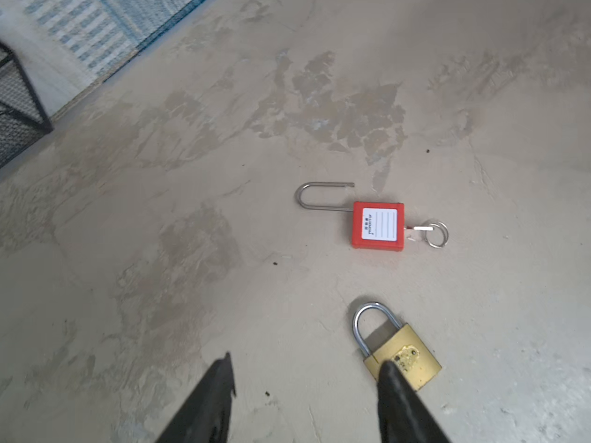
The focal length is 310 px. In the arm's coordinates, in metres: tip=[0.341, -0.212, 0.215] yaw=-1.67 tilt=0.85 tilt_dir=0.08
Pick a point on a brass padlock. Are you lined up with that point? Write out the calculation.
Brass padlock: at (405, 350)
Where the gripper would land if lowered vertically: (347, 346)
Gap right in the image ≈ 0.047 m
Gap up in the image ≈ -0.002 m
Image right, in the arm's axes = (cos(yaw), sin(yaw)) = (cos(-1.67), sin(-1.67)) = (-0.099, -0.995)
Image up, in the arm's axes = (-sin(yaw), cos(yaw)) = (0.995, -0.099)
Move = gap right × image right + gap up × image up = 0.047 × (-0.099, -0.995) + (-0.002) × (0.995, -0.099) = (-0.007, -0.047) m
Target = tip + move = (0.341, -0.212) + (-0.007, -0.047) = (0.334, -0.259) m
Length of the move = √((-0.007)² + (-0.047)²) = 0.048 m
Lined up (within 0.02 m)? 0.048 ≥ 0.02, so no
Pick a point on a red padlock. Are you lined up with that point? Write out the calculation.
Red padlock: at (377, 231)
Where the gripper would land if lowered vertically: (347, 346)
Gap right in the image ≈ 0.033 m
Gap up in the image ≈ 0.090 m
Image right, in the arm's axes = (cos(yaw), sin(yaw)) = (cos(-1.67), sin(-1.67)) = (-0.099, -0.995)
Image up, in the arm's axes = (-sin(yaw), cos(yaw)) = (0.995, -0.099)
Move = gap right × image right + gap up × image up = 0.033 × (-0.099, -0.995) + 0.090 × (0.995, -0.099) = (0.086, -0.042) m
Target = tip + move = (0.341, -0.212) + (0.086, -0.042) = (0.427, -0.254) m
Length of the move = √(0.086² + (-0.042)²) = 0.096 m
Lined up (within 0.02 m)? 0.096 ≥ 0.02, so no
